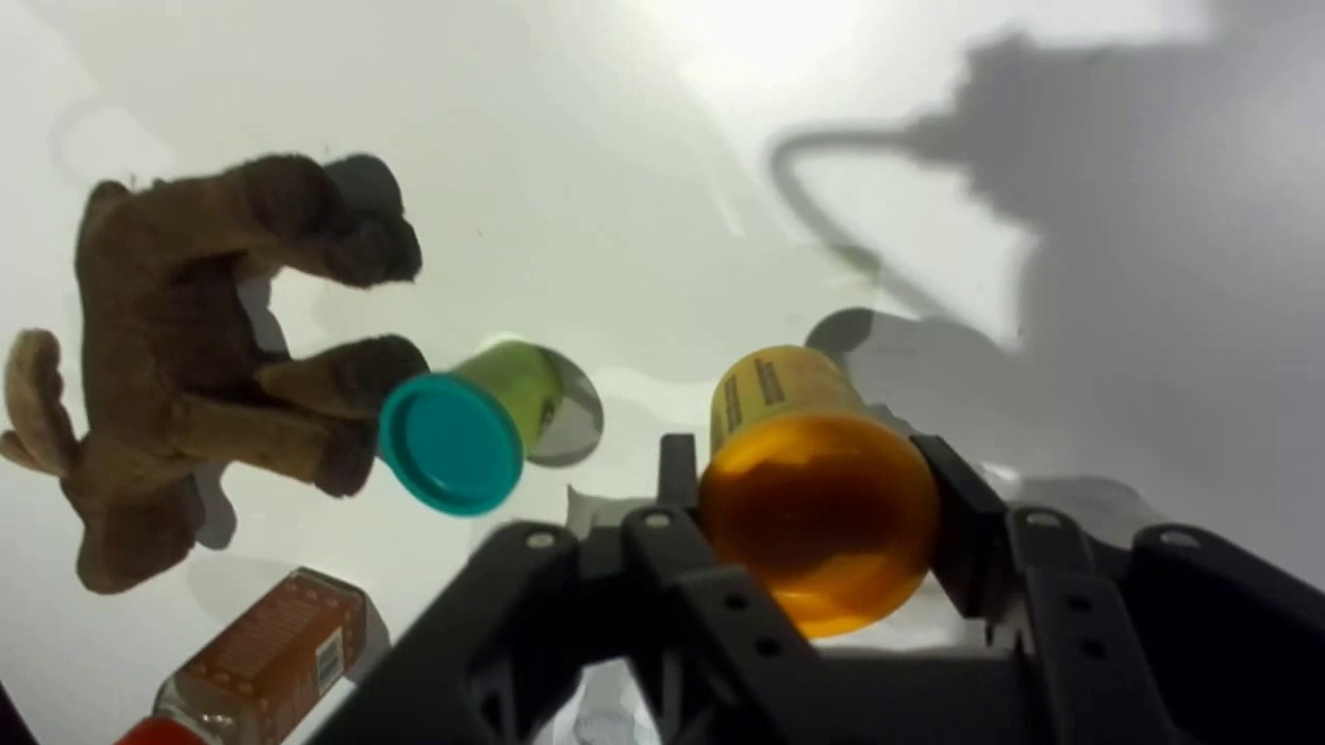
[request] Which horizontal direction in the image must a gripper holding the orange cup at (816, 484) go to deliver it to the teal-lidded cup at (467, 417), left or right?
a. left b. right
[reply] a.
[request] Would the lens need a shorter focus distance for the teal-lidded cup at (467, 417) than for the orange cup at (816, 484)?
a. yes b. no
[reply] b.
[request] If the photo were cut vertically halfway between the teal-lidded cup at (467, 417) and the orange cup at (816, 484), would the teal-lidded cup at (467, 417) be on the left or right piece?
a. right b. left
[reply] b.
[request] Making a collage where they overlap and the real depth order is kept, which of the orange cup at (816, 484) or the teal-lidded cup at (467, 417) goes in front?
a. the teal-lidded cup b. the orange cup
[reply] b.
